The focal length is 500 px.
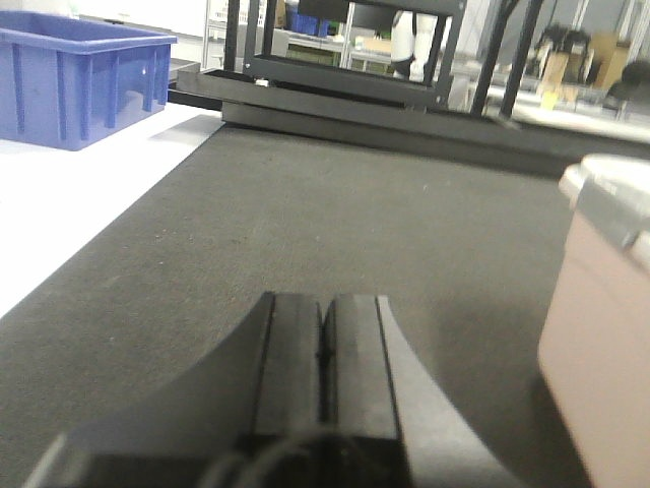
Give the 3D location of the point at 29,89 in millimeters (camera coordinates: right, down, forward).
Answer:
(-419, -194, 747)

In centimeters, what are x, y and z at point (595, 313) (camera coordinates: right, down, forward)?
(15.9, 5.2, 28.5)

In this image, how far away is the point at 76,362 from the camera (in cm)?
30.1

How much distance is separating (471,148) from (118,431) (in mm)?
1027

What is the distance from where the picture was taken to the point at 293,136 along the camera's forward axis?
3.263 feet

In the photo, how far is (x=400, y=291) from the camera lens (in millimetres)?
451

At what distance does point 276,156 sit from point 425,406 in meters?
0.771

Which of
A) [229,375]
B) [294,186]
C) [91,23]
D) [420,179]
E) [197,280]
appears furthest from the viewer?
[91,23]

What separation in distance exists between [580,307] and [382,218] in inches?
13.13

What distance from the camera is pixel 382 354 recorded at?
91 mm

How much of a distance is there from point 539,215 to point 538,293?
0.960 feet

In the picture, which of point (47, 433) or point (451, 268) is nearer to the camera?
point (47, 433)

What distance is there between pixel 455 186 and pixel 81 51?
0.608 m

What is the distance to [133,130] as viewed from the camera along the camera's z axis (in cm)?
88.8

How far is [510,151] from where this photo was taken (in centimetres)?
101.2

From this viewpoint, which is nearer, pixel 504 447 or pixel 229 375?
pixel 229 375

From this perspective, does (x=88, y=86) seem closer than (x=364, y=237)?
No

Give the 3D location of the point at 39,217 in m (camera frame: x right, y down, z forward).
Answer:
(-0.280, -0.004, 0.516)

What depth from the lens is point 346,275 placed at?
464 millimetres

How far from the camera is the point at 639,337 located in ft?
0.793

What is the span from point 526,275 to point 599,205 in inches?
11.50

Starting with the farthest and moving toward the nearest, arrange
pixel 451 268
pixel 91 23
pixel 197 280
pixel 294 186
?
1. pixel 91 23
2. pixel 294 186
3. pixel 451 268
4. pixel 197 280

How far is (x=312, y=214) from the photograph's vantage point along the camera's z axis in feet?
1.983
